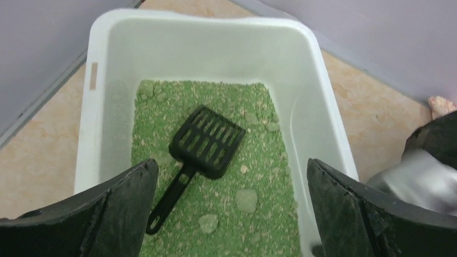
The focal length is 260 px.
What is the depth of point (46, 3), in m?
0.395
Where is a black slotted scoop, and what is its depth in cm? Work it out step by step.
Position in the image: (204, 146)
Edges: (154, 234), (221, 115)
Apparent span = √((221 − 154)² + (234 − 115)²) = 137 px
Real span ≈ 21.4 cm
Depth = focal length × real span / apparent span = 260 × 21.4 / 137 = 40.6 cm
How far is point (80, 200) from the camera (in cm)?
8.8
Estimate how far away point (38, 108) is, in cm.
41.8
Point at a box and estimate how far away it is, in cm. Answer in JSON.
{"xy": [213, 23], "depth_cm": 37.5}
